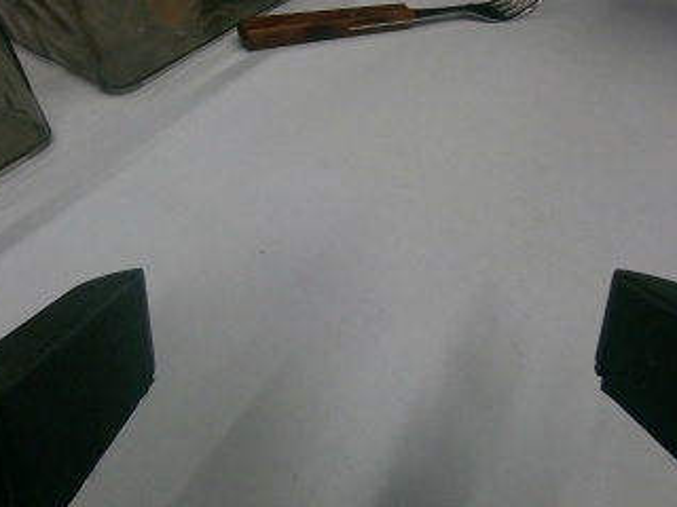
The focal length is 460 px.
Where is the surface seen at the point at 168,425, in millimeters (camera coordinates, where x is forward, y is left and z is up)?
(121, 45, -46)

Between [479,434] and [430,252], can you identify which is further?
[430,252]

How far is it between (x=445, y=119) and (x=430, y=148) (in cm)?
2.5

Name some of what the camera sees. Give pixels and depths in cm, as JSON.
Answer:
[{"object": "wooden handle", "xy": [328, 24], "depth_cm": 24.1}]

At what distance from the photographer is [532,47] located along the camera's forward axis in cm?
26.4

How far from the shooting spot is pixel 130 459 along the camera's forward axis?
115mm

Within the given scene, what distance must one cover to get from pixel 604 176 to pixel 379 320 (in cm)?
12.8

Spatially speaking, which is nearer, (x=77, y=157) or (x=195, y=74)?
(x=77, y=157)

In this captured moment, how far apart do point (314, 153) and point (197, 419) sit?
0.114 metres

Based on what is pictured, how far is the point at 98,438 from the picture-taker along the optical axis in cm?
6.8

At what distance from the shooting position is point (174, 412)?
0.123m

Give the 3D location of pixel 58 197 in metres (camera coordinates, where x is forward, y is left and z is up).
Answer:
(0.164, 0.101, 0.020)

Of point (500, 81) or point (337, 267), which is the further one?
point (500, 81)

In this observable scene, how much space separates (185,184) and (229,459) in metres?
0.102

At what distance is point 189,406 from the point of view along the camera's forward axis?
12.4 centimetres

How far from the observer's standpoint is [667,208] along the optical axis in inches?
7.54

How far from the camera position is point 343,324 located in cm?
14.4

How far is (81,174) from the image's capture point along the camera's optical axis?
0.172 metres
